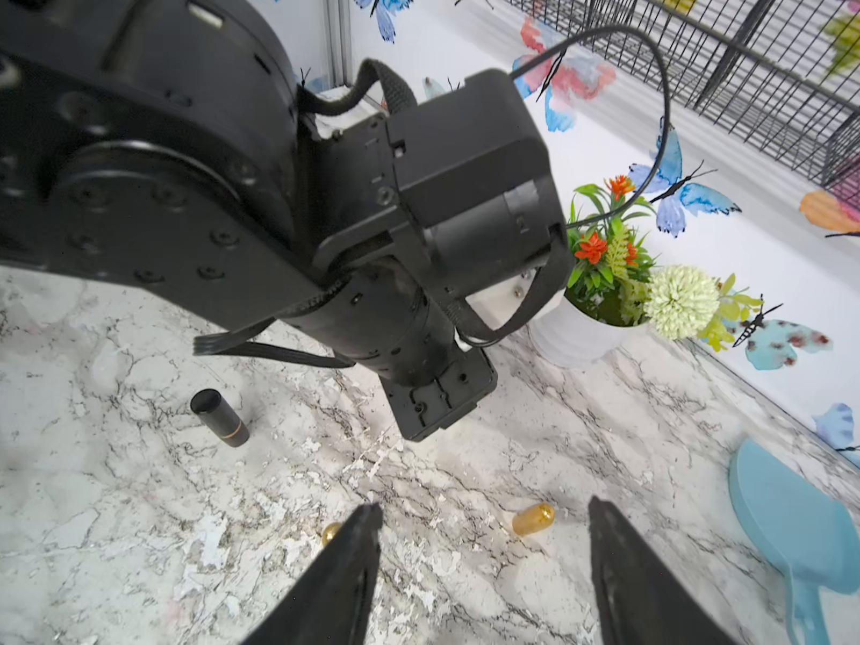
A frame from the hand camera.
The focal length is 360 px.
<question>Is the white flower pot at (571, 339) left or right of the gripper, and by how much? [centimeters] Return JSON. Count right as positive.</question>
<answer>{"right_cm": 9.9}</answer>
<question>Forward distance along the gripper's axis, fingertips to the white flower pot at (571, 339)? [centimeters] Return JSON.</question>
<answer>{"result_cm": 27.3}</answer>
